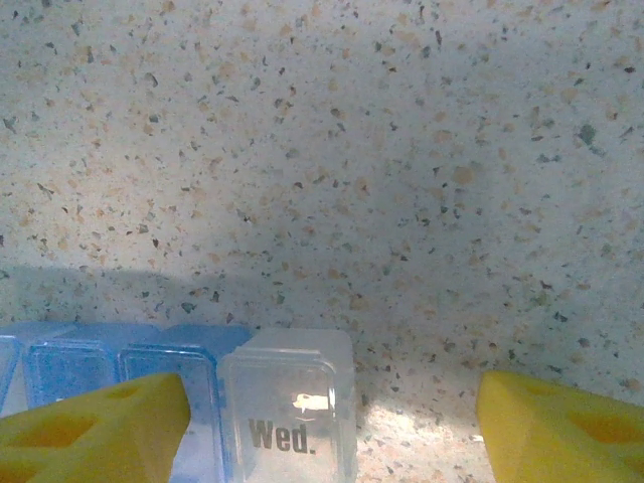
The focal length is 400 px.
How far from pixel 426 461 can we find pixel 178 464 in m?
0.067

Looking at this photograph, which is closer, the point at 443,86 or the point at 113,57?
the point at 443,86

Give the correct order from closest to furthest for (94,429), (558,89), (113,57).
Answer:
(94,429) → (558,89) → (113,57)

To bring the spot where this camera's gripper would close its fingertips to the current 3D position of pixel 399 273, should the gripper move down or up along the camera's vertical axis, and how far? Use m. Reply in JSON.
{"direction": "up", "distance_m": 0.028}

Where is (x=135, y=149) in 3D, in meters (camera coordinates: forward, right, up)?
(0.113, -0.054, 0.028)

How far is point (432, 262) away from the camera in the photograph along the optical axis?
3.82 inches

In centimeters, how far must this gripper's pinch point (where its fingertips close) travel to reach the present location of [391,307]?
2.6

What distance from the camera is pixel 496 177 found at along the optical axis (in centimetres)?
9.1

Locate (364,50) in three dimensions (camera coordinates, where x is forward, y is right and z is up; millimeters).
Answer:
(94, 10, 47)

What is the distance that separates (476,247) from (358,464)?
0.221 ft

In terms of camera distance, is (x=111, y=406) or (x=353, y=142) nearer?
(x=111, y=406)

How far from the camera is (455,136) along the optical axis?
92 mm

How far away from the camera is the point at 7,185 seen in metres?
0.127

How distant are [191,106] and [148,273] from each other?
50 mm

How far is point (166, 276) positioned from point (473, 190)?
3.46 inches

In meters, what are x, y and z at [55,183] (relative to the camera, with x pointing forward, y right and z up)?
(0.122, -0.084, 0.019)

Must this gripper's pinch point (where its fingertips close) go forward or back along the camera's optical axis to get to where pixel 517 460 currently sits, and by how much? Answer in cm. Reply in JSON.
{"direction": "back", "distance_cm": 1.8}

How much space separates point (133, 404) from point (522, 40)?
4.32 inches

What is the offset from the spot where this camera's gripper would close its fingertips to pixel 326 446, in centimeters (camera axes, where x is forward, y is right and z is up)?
(0.2, -0.1, -1.4)

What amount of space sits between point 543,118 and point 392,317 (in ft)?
0.190

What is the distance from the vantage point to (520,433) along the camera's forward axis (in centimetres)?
7.4

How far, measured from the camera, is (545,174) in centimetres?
8.8

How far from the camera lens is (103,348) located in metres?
0.099

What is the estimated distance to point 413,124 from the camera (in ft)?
0.308

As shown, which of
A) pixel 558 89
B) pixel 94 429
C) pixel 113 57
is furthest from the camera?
pixel 113 57

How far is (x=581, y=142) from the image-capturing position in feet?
0.281
